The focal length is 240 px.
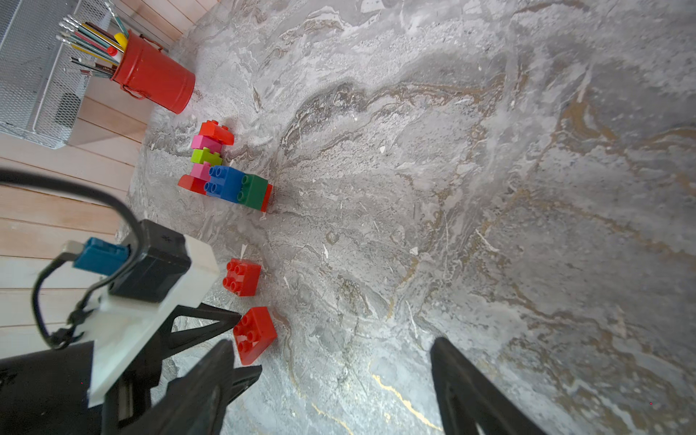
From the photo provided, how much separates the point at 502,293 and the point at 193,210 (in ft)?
1.41

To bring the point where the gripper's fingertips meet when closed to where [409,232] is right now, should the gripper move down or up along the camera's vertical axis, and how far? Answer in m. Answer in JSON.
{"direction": "up", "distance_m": 0.038}

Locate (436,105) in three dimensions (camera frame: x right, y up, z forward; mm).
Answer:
(82, 81, 195)

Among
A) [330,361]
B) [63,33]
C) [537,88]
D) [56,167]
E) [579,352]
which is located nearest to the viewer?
[579,352]

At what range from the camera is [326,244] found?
9.07 inches

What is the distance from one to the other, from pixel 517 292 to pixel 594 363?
0.132ft

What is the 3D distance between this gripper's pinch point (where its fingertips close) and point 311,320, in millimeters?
135

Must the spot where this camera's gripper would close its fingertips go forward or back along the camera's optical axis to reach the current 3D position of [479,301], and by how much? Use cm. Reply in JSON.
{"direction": "forward", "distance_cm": 5.7}

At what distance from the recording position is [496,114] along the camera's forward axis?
0.17 meters

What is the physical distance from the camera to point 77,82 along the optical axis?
0.52 metres

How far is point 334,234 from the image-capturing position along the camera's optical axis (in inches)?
8.95

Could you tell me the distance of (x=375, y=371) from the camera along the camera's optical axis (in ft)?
0.59

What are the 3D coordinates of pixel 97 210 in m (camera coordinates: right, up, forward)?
(-0.600, 0.009, 0.617)

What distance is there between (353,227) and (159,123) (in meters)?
0.65

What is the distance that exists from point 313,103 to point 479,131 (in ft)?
0.59

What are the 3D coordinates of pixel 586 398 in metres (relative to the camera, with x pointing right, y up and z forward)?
(0.124, -0.084, 0.119)

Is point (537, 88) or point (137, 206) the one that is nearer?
point (537, 88)

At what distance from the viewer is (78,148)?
58.1 cm

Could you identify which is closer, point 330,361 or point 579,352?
point 579,352

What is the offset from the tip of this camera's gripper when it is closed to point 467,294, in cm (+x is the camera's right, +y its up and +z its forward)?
(8.5, 0.3, 6.1)

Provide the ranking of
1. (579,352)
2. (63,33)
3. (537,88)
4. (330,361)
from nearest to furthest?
(579,352), (537,88), (330,361), (63,33)

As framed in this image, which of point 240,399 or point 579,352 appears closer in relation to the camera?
point 579,352

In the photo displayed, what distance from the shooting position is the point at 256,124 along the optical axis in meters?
0.35

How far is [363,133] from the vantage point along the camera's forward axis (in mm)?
233

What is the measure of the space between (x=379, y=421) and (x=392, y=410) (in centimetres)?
1.3

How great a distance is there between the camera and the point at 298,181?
0.892ft

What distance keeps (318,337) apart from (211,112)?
416mm
